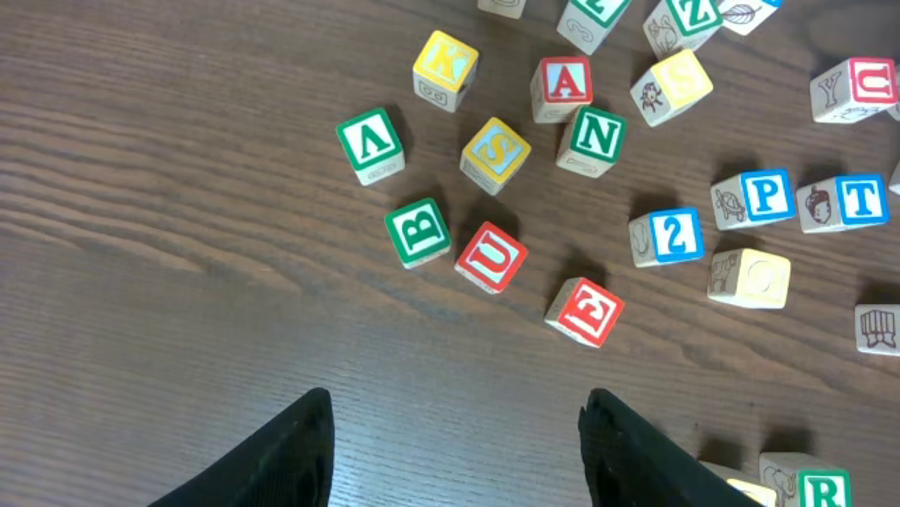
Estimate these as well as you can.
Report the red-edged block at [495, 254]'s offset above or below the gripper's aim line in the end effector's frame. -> down by 4.0cm
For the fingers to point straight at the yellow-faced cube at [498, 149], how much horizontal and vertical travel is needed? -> right by 2.6cm / up by 1.0cm
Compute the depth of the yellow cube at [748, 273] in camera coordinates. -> 26.2cm
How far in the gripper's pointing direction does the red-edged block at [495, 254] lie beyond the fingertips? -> 15.9cm
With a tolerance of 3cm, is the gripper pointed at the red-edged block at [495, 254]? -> no
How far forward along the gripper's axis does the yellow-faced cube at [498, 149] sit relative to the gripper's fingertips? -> 19.2cm
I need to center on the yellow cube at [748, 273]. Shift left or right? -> right
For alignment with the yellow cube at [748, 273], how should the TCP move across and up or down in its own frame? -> right by 17.1cm / down by 5.4cm
